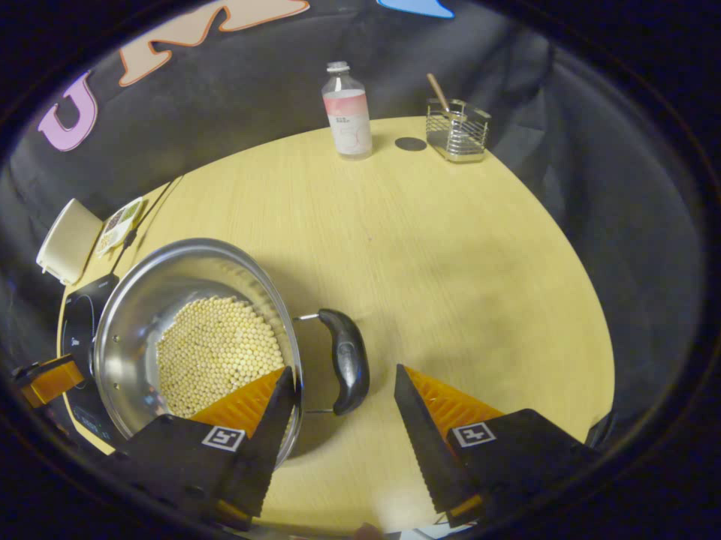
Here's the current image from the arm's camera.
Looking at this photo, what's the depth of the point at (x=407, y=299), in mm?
228 mm

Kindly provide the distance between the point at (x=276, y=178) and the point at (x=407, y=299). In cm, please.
30 cm

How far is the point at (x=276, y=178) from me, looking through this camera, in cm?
35 cm

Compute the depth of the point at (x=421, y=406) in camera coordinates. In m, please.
0.09 m

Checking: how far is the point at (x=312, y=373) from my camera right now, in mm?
199 mm

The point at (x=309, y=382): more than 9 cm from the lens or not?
yes

